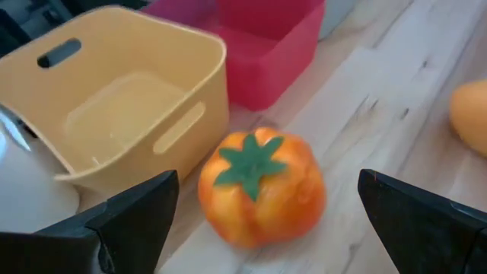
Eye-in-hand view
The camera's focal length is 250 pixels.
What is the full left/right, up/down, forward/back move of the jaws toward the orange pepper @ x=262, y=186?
Left 0.2cm / down 1.3cm / forward 1.8cm.
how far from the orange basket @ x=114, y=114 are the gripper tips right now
23.3cm.
